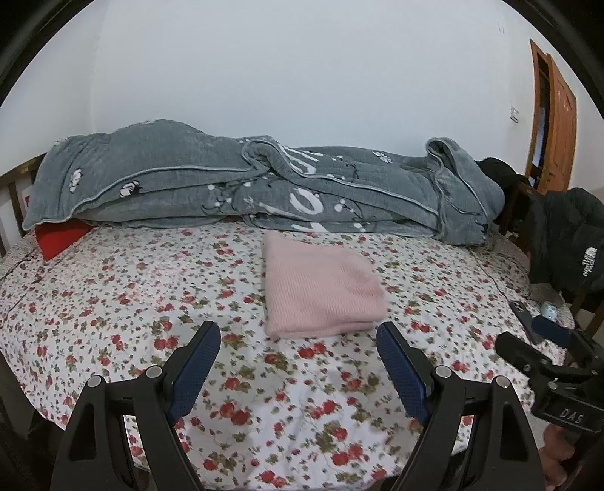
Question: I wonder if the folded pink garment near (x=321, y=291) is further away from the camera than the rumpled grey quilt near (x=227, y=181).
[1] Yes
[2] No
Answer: 2

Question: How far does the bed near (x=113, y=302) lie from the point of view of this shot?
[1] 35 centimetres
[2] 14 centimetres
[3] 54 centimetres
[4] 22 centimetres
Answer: 1

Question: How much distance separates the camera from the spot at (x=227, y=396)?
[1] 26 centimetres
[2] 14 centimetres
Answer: 1

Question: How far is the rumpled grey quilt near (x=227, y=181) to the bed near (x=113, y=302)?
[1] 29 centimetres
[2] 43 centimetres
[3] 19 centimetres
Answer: 2

